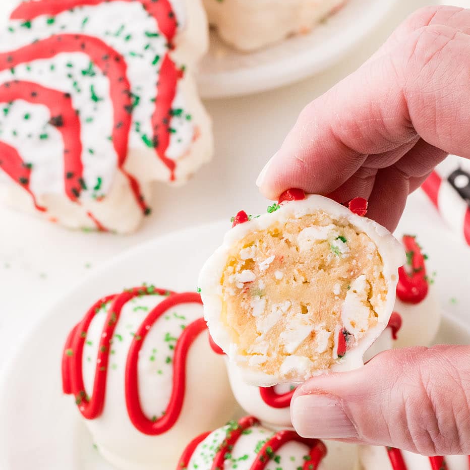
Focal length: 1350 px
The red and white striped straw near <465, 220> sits 0.35 m from the camera.
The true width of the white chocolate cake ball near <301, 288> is 0.04 m.
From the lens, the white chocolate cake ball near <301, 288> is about 0.25 m away.
